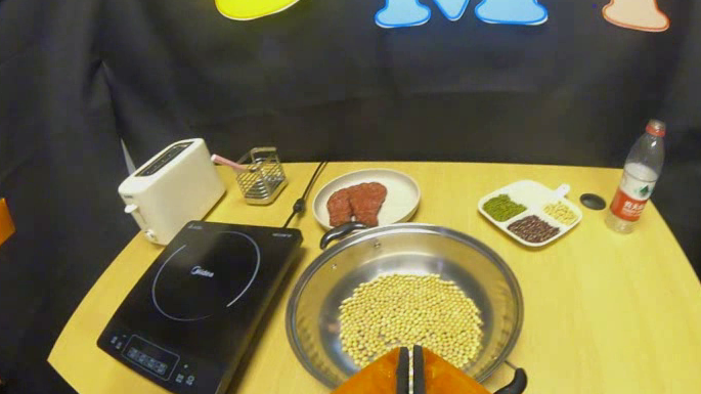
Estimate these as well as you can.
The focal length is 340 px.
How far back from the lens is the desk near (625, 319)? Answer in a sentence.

The camera's distance to the desk near (625, 319) comes out to 0.285 meters.

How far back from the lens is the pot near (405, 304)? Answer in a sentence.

The camera's distance to the pot near (405, 304) comes out to 0.412 meters.

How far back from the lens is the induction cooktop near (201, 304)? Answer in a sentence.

The camera's distance to the induction cooktop near (201, 304) comes out to 0.401 meters.

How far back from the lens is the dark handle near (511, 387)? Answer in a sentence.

The camera's distance to the dark handle near (511, 387) comes out to 0.265 meters.

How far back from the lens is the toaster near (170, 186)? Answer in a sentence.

The camera's distance to the toaster near (170, 186) comes out to 0.600 meters.

